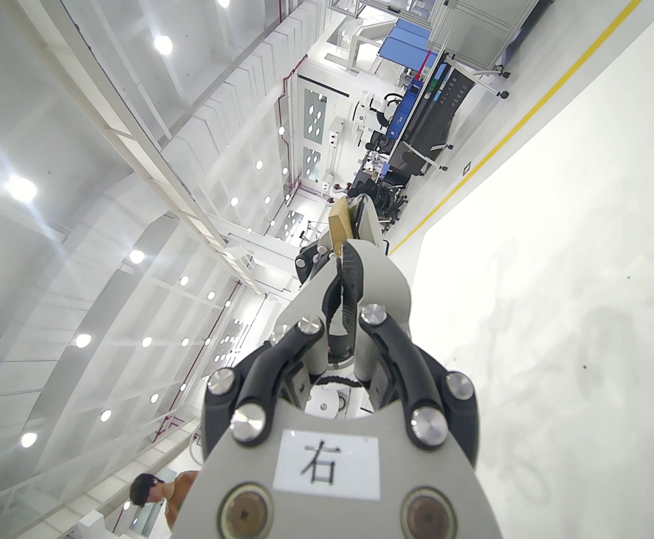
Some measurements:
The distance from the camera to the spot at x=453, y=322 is 39.4 cm.
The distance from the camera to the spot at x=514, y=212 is 34.7 cm.
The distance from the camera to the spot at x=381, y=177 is 480.6 cm.
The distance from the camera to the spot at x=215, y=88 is 353.0 cm.
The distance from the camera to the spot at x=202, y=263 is 513.3 cm.
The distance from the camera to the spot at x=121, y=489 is 372.8 cm.
